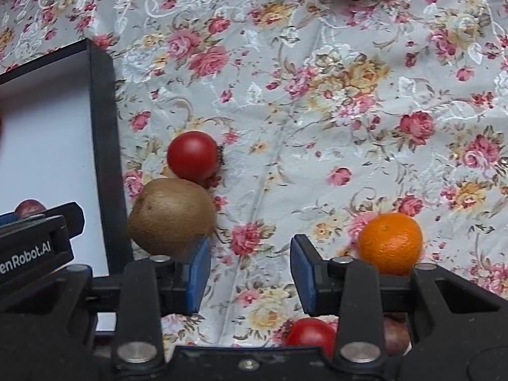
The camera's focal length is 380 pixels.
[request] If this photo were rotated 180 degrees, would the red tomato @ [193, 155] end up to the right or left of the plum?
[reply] right
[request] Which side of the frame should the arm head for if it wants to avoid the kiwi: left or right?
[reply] right
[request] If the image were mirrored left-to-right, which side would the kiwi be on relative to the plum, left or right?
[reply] right
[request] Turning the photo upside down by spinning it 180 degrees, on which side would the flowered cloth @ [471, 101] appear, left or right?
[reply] left
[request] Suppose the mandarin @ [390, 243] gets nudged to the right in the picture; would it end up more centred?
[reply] no
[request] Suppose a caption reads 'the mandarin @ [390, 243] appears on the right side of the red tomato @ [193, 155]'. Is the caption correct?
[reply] yes
